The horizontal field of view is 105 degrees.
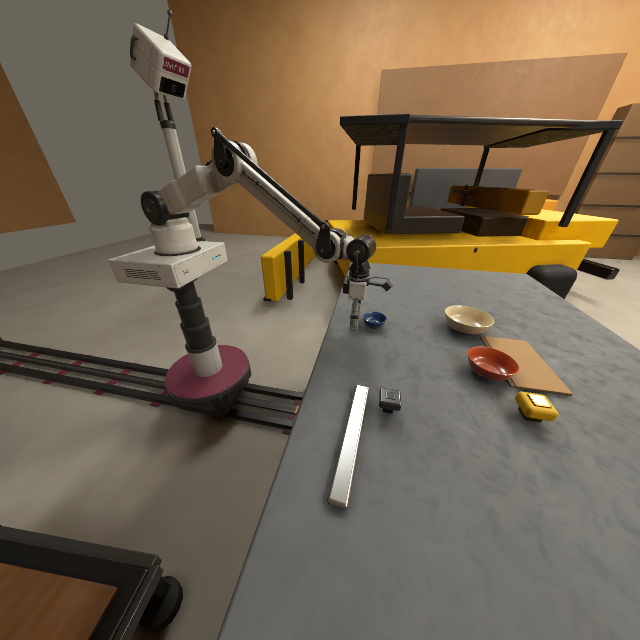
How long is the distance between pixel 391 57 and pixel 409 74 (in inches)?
16.09

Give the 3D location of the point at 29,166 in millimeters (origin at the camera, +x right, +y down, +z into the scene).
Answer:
(-7578, -4004, 6315)

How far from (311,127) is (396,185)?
3.759m

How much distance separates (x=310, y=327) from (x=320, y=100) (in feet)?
15.119

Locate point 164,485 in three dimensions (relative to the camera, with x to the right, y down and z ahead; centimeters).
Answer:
(-74.3, 79.0, 115.6)

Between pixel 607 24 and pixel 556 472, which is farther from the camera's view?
pixel 607 24

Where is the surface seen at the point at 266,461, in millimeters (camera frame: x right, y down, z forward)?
(-278, 734, 1256)

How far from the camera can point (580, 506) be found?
38.2cm

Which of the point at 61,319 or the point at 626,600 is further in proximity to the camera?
the point at 61,319

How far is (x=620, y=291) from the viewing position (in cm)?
316.7

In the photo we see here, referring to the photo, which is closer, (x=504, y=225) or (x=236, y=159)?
(x=236, y=159)

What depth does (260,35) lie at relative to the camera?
13.741 feet

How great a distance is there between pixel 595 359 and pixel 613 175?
5591mm

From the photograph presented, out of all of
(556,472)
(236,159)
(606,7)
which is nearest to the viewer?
(556,472)

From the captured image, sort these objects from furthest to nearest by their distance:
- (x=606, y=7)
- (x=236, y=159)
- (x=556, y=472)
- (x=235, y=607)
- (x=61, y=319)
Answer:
(x=606, y=7)
(x=61, y=319)
(x=236, y=159)
(x=556, y=472)
(x=235, y=607)

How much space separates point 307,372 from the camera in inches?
71.89

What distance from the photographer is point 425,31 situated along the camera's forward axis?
12.361 ft

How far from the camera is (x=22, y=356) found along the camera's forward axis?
1.924 metres

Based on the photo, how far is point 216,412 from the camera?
1.396 m

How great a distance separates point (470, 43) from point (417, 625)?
617.1 centimetres

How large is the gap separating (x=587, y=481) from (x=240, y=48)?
264.58 inches

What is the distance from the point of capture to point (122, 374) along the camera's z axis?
69.21 inches

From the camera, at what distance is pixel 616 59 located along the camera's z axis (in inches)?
136.41
